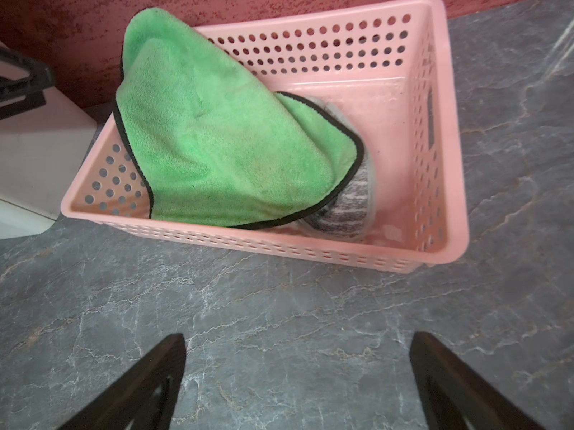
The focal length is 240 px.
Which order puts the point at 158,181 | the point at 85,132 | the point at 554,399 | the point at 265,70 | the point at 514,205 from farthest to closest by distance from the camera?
the point at 85,132
the point at 265,70
the point at 158,181
the point at 514,205
the point at 554,399

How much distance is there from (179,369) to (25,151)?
1.333ft

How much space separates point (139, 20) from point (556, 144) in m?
0.49

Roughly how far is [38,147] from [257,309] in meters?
0.37

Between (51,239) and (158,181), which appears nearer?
(158,181)

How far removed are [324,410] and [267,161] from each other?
0.21 metres

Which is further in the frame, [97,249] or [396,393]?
[97,249]

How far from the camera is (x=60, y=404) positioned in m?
0.25

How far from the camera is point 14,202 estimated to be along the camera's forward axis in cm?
31.4

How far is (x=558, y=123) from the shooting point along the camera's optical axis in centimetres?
24.0

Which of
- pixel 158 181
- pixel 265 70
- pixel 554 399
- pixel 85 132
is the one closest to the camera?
pixel 554 399

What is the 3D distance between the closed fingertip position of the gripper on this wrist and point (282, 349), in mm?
141

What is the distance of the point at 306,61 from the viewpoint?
312mm

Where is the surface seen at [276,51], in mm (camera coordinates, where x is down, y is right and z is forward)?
(-197, -14, 309)

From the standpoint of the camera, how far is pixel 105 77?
436 millimetres

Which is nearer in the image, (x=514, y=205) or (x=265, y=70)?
(x=514, y=205)

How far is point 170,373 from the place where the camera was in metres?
0.09

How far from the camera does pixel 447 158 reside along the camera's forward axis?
0.17m

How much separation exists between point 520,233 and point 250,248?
0.25 meters

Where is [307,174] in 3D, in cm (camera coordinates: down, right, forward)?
(-3.8, 2.1, 24.3)

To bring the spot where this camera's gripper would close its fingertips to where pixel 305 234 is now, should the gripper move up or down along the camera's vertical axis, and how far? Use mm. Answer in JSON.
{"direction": "up", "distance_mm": 31}

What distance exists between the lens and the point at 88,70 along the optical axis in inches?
16.79

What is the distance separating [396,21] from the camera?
0.833ft

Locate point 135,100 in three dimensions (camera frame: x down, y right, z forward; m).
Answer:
(-0.127, -0.180, 0.292)

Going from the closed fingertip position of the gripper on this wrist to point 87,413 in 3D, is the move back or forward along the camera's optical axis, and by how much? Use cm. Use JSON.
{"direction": "back", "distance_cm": 3.5}

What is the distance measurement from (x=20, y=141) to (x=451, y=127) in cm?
49.4

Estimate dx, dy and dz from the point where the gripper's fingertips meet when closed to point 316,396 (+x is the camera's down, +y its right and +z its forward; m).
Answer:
(0.091, 0.022, 0.105)
